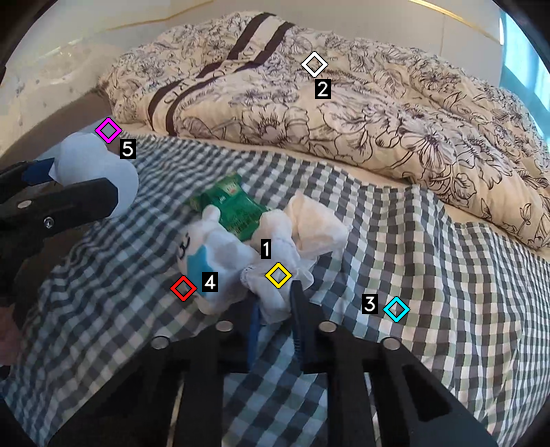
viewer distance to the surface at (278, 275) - 4 inches
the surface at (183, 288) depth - 6 inches
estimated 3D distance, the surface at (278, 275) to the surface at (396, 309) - 4 inches
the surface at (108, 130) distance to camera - 6 inches
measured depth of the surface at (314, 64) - 17 inches
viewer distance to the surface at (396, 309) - 5 inches
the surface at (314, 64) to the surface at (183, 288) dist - 23 inches
